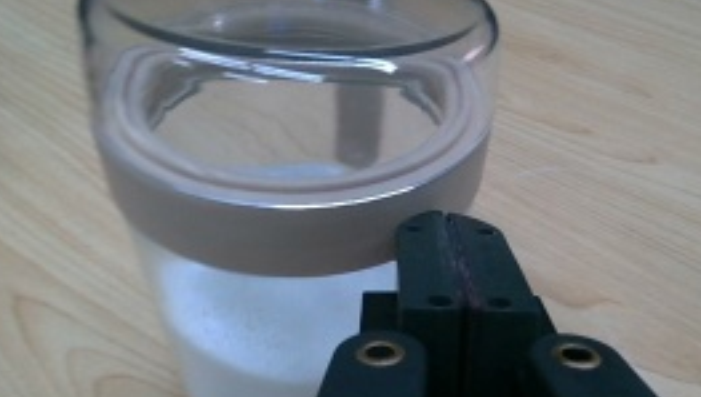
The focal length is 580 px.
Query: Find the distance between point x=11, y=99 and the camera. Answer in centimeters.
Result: I'd say 28.2 centimeters.
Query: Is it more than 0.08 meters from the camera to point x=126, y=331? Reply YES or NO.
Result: YES.
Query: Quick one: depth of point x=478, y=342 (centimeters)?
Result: Close to 7.6 centimeters.
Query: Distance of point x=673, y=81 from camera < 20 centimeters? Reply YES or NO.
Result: NO.
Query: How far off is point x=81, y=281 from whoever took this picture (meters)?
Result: Maybe 0.199 meters.
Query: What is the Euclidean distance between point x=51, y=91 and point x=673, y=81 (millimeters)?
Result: I'd say 322 millimeters.
